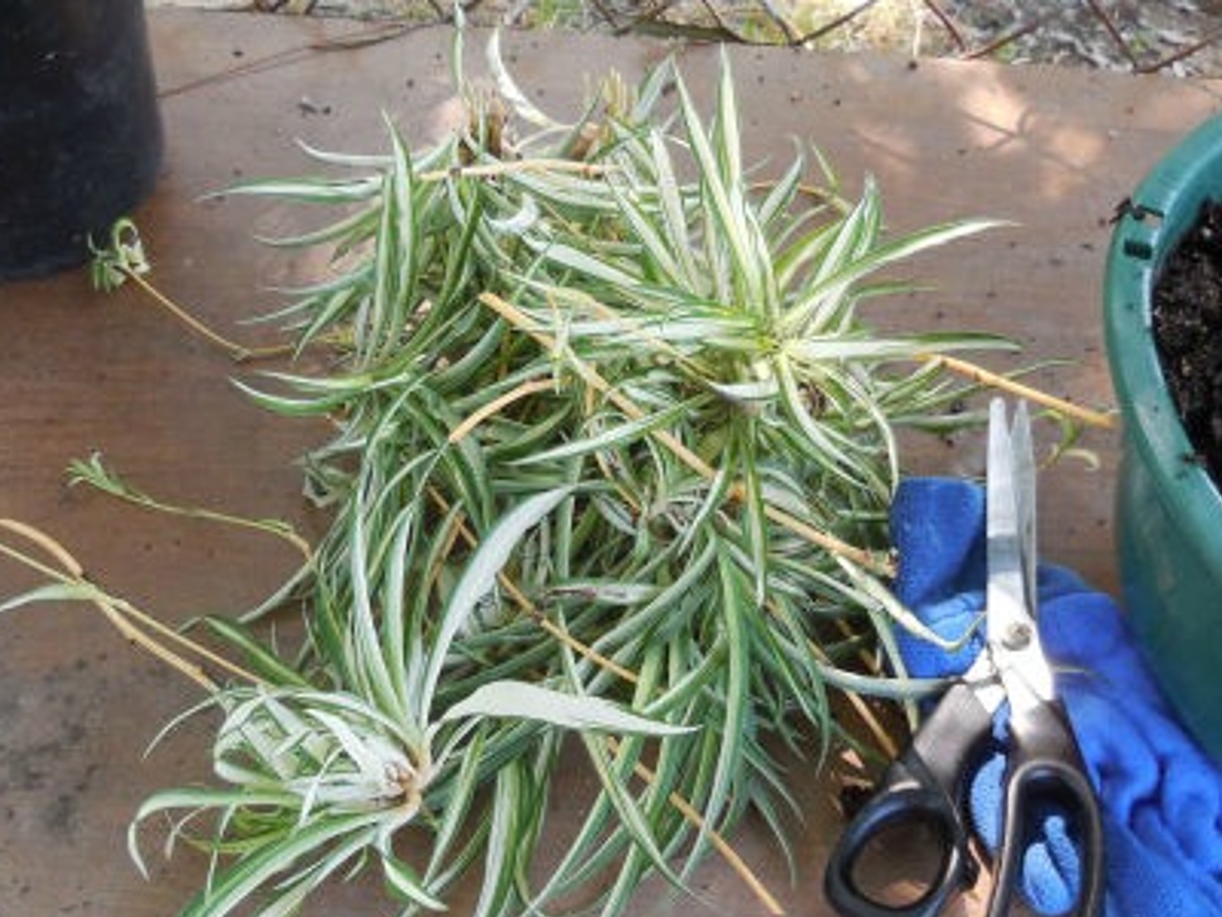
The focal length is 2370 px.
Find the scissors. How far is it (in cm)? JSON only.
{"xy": [960, 756], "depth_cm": 82.2}
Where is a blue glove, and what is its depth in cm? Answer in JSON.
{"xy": [1144, 787], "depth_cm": 83.7}
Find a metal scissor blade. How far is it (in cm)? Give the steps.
Location: (1009, 521)
Endpoints: (1000, 398), (1003, 640)
Span in the image = sqrt((1003 - 1000)^2 + (640 - 398)^2) = 242 px
Real span: about 8.7 cm
Depth = focal length * real span / span in the image = 2370 * 8.7 / 242 = 85.2 cm
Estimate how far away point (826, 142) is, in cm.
105.3
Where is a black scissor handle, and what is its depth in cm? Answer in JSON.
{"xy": [1021, 802], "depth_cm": 80.3}
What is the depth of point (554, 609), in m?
0.859
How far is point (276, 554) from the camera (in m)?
0.914
